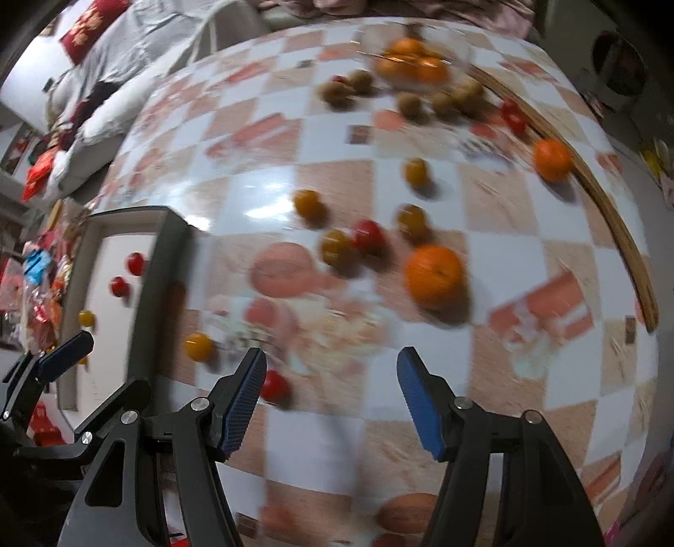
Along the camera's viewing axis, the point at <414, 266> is 5 inches out.
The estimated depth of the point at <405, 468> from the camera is 5 inches.
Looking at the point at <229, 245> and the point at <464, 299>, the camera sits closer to the point at <464, 299>.
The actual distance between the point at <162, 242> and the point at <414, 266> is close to 8 inches.
